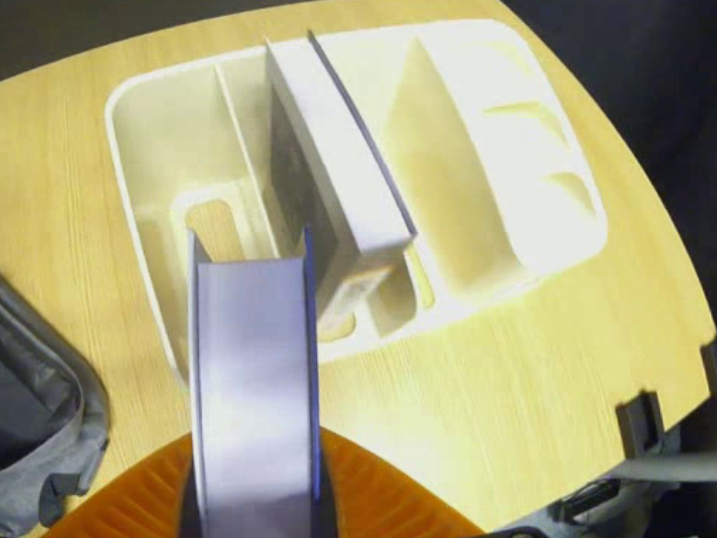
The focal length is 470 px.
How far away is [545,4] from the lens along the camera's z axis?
633 millimetres

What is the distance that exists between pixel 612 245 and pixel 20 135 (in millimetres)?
753

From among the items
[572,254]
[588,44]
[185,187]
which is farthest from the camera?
[588,44]

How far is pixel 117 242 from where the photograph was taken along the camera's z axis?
412mm

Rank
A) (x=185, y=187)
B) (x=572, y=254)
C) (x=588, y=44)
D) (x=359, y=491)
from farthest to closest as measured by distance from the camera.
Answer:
(x=588, y=44), (x=185, y=187), (x=572, y=254), (x=359, y=491)

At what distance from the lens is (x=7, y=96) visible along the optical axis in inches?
17.99

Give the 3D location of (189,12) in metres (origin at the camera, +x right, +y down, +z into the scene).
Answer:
(-0.200, -0.386, 0.478)

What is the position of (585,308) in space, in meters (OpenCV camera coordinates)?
(0.254, 0.049, 0.456)

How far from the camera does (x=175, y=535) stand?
0.268 feet

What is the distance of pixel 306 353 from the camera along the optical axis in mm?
128

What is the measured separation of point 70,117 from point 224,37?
240 mm

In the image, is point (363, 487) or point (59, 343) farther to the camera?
point (59, 343)

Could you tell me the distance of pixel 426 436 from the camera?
0.394m

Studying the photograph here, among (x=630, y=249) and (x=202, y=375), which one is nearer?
(x=202, y=375)

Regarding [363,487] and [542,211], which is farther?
[542,211]

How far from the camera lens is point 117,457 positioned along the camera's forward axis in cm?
34.5

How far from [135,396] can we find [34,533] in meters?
0.215

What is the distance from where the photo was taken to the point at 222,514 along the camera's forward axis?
0.347 ft

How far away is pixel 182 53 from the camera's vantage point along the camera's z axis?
50.5 centimetres

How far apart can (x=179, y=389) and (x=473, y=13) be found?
2.312 feet

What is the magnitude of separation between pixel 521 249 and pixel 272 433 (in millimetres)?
244

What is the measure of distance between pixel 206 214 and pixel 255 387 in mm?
339

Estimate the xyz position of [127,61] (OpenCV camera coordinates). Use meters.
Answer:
(-0.294, -0.320, 0.491)
